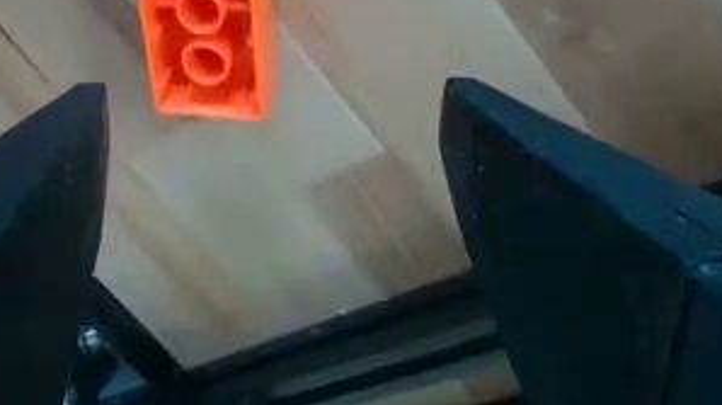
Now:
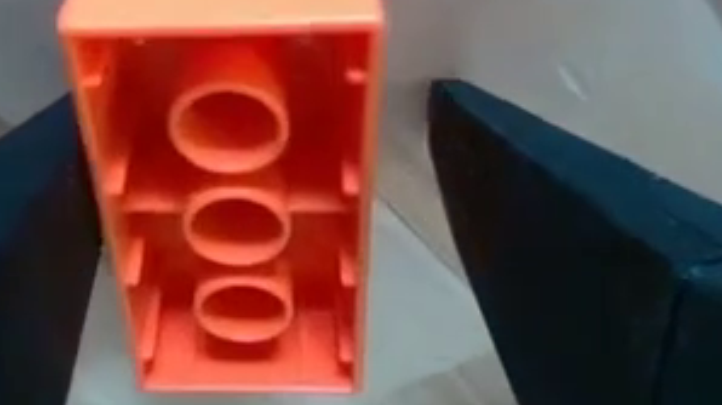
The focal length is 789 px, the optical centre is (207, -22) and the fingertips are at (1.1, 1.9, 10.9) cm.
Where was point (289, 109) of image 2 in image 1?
out of view
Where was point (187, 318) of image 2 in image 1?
[179, 65]
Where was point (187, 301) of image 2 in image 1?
[179, 57]
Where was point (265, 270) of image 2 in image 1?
[215, 40]
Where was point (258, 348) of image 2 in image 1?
[217, 95]
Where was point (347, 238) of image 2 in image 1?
[253, 25]
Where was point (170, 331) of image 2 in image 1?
[171, 72]
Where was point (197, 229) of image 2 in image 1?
[182, 13]
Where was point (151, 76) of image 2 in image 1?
out of view
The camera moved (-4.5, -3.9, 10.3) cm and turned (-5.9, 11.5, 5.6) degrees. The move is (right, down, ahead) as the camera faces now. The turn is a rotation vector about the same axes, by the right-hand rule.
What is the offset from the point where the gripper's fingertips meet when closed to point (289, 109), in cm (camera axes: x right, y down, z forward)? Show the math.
Match in image 1: out of view, so can't triangulate
Depth ≈ 9.0 cm
Right of the camera = (x − centre x) × depth ÷ focal length = (289 − 207) × 9.0 ÷ 789 = 0.9 cm
Down from the camera = (y − centre y) × depth ÷ focal length = (109 − (-22)) × 9.0 ÷ 789 = 1.5 cm
From the fingertips = (right, down, depth) − fingertips = (0.9, 1.5, 9.0) − (1.1, 1.9, 10.9) = (-0.2, -0.4, -1.9) cm
Between the fingers? maybe
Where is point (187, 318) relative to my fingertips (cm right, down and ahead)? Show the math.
Match in image 1: (179, 65)
Lens distortion: small
Without the rotation = (179, 65) rotated by (5.9, -11.5, -5.6) degrees = (23, -5)
Shift in y = -5 − 318 = -323 px
Pixels from centre = -5 − (-22) = 17 px
Depth = (focal length × move down − pixels from centre × move ahead) ÷ shift = (789 × (-3.9) − 17 × 10.3) ÷ (-323) = (-3077.1 − 175.1) ÷ (-323) = -3252.2 ÷ (-323) = 10.1 cm
Right of the camera = (x − centre x) × depth ÷ focal length = (187 − 207) × 10.1 ÷ 789 = -0.3 cm
Down from the camera = (y − centre y) × depth ÷ focal length = (318 − (-22)) × 10.1 ÷ 789 = 4.4 cm
From the fingertips = (right, down, depth) − fingertips = (-0.3, 4.4, 10.1) − (1.1, 1.9, 10.9) = (-1.4, 2.5, -0.8) cm
Between the fingers? no
